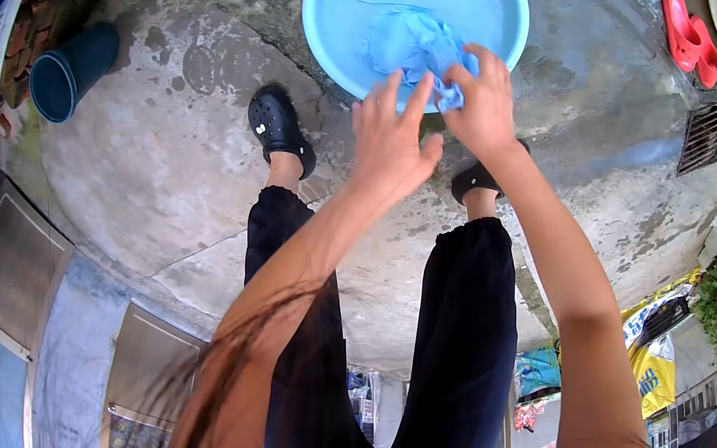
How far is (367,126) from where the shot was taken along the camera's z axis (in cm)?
30.1

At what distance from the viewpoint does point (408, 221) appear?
98.0cm

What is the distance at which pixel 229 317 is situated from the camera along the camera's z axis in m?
0.264

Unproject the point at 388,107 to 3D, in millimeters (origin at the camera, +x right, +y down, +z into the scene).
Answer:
(31, -127, 295)

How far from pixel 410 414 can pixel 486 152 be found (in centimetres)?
51.2

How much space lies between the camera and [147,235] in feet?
3.681

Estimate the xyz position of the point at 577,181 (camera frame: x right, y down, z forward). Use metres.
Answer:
(0.709, -0.151, 0.737)

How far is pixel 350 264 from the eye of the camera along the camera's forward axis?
123.0 cm

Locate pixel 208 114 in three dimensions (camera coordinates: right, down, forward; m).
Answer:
(-0.406, -0.300, 0.662)

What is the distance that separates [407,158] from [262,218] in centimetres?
34.5

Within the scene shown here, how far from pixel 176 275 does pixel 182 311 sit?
1.783 feet

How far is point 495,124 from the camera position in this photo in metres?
0.281

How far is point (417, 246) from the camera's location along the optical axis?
3.596 feet

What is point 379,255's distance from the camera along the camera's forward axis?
1163 mm

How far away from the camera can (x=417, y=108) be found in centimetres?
28.7

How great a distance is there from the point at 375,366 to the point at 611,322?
10.664 feet

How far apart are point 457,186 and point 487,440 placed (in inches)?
26.65
